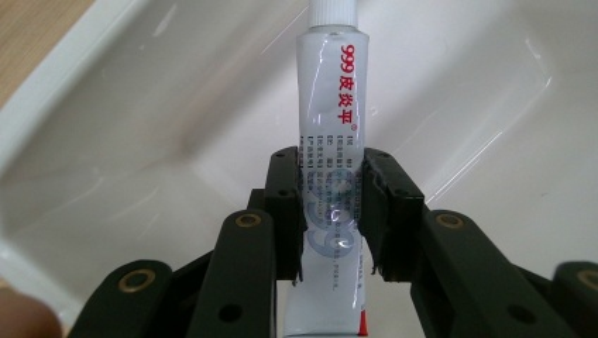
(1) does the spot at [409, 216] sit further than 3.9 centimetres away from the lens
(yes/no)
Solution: Yes.
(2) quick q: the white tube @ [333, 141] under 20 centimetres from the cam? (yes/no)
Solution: Yes.
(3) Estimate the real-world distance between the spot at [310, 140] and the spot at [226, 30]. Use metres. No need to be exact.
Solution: 0.12 metres.
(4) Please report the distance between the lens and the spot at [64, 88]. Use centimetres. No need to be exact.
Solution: 7 centimetres.
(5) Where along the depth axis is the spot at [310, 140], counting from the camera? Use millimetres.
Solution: 97 millimetres.
